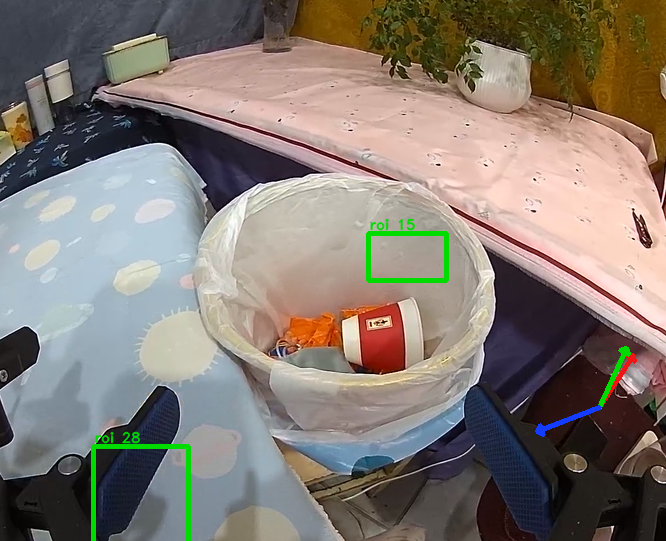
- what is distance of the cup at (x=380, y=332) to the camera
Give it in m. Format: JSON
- {"result_m": 0.375}
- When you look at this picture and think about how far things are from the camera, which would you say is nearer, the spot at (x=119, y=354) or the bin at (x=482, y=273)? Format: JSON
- {"result": "spot at (x=119, y=354)"}
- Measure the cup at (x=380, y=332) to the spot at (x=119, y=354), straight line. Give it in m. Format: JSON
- {"result_m": 0.260}
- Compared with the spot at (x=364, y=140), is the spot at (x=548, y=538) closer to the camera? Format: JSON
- {"result": true}
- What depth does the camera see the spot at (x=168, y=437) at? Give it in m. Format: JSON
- {"result_m": 0.092}
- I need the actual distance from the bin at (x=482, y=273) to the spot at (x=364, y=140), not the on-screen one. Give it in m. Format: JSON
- {"result_m": 0.224}
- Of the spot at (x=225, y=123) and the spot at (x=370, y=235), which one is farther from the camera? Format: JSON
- {"result": "spot at (x=225, y=123)"}
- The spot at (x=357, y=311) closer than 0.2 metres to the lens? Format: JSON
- {"result": false}
